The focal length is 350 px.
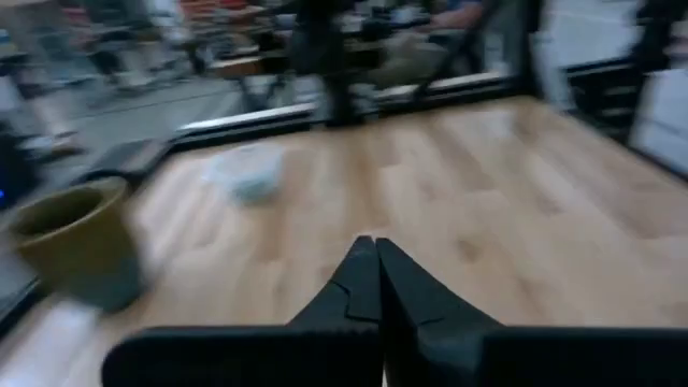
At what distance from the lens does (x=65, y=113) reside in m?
4.369

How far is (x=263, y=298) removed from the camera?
365 mm

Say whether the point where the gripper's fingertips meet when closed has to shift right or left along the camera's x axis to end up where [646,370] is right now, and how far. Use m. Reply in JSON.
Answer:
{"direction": "right", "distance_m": 0.022}

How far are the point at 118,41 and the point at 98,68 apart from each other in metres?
0.439

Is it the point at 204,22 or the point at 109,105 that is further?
the point at 109,105

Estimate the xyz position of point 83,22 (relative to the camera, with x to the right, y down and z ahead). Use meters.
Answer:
(-3.191, -2.110, 4.167)

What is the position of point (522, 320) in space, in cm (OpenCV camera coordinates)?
(15.2, 10.7, 29.8)

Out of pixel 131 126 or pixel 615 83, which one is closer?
pixel 615 83

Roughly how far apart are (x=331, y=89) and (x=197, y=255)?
413 mm

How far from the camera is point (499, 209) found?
43.6 cm

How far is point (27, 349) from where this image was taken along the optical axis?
345mm

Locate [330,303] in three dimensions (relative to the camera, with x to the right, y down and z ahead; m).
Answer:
(-0.003, 0.020, 0.066)

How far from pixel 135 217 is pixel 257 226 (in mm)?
227

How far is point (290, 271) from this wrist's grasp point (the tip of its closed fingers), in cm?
30.2

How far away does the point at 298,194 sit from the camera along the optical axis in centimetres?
54.2

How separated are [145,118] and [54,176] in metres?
1.031

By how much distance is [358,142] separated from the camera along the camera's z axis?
2.236 feet

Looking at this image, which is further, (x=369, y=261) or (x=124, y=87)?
(x=124, y=87)

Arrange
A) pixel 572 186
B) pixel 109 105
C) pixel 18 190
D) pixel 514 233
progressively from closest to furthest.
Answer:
pixel 514 233
pixel 572 186
pixel 18 190
pixel 109 105

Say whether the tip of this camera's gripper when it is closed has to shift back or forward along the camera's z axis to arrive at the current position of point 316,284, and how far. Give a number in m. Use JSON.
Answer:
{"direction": "forward", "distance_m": 0.262}

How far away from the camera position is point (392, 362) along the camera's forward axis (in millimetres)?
79

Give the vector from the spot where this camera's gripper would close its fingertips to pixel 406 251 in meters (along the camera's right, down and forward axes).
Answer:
(0.059, 0.043, 0.289)

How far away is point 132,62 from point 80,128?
121.3 cm

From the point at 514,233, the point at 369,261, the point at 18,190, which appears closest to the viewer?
the point at 369,261

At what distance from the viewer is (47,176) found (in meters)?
3.086

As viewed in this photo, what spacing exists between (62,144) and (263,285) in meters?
4.132

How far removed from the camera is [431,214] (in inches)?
17.66
